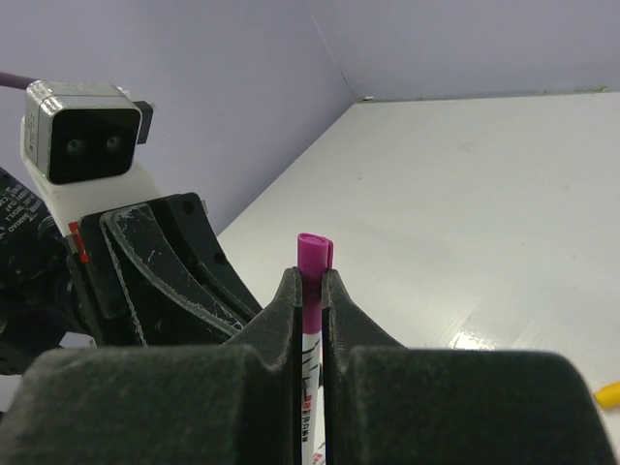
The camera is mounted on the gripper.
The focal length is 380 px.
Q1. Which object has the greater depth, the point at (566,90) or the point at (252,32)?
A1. The point at (252,32) sits farther back.

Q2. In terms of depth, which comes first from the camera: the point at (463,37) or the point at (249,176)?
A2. Pretty sure it's the point at (463,37).

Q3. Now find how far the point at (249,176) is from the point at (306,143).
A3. Approximately 0.160 metres.

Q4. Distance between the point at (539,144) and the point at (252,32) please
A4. It comes to 0.567 metres.

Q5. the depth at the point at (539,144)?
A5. Close to 0.480 metres.

